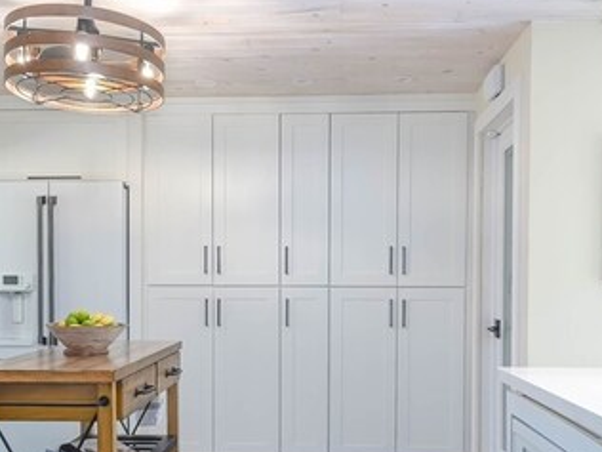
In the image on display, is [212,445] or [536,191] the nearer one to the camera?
[536,191]

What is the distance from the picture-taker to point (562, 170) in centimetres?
290

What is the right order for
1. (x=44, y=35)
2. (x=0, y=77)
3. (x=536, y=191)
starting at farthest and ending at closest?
(x=0, y=77)
(x=536, y=191)
(x=44, y=35)

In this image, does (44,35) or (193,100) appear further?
(193,100)

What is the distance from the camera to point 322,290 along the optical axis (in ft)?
13.6

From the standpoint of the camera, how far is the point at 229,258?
165 inches

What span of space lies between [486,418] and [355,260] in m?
1.27

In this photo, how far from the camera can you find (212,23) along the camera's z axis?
9.94ft

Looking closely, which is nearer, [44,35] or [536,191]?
[44,35]

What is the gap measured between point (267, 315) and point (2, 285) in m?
1.68

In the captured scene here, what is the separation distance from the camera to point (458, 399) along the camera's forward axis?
4.04 metres

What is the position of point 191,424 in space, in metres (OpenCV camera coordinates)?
(-0.73, 1.32, 4.10)

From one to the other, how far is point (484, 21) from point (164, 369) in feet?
7.01

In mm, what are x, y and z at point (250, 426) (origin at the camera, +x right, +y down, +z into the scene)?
(-334, 1325, 4098)

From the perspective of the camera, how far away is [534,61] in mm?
2967

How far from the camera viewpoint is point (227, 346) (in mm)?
4143

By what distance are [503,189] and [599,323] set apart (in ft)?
3.72

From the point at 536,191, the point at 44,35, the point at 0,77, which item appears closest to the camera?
the point at 44,35

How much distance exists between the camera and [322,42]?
3276 mm

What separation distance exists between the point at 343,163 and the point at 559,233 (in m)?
1.63

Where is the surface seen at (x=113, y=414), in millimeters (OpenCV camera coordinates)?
(-596, 600, 1963)

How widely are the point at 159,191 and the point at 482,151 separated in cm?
211

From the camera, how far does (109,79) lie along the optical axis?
2.16 m
